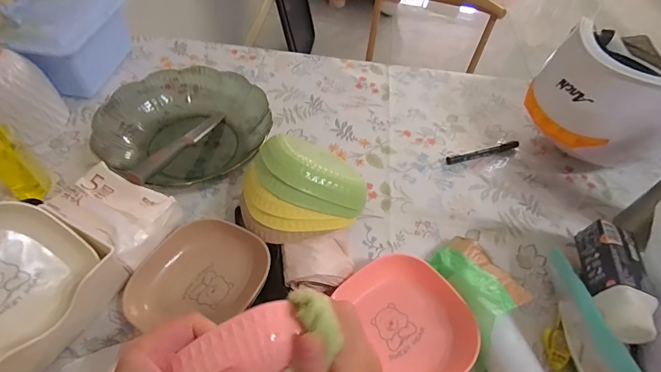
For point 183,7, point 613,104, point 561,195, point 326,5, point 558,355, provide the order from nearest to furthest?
point 558,355, point 613,104, point 561,195, point 183,7, point 326,5

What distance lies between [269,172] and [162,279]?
0.173 metres

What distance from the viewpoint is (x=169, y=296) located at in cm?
40.4

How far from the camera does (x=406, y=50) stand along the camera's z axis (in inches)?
104.72

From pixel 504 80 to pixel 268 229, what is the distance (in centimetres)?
59.2

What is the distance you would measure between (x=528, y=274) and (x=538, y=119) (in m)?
0.229

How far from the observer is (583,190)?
0.564 meters

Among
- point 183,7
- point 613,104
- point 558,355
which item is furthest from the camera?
point 183,7

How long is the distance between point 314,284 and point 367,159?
0.776 ft

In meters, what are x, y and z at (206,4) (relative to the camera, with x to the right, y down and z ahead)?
(-0.491, -0.718, 1.431)

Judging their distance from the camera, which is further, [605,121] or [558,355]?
[605,121]

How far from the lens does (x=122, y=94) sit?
0.555m

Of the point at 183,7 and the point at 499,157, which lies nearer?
the point at 499,157

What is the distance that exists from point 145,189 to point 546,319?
1.641ft

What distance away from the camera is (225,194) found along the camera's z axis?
509mm

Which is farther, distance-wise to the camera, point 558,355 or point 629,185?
point 629,185

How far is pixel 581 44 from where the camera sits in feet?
1.634

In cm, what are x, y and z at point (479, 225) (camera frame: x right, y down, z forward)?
(21.0, 5.6, 50.9)

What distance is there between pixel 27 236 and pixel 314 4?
238.5 centimetres

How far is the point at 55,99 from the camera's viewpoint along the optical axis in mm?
553

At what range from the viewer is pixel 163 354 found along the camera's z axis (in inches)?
10.18

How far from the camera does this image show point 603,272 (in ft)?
1.335

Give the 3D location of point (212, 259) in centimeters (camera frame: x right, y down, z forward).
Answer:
(-14.1, 8.8, 43.3)
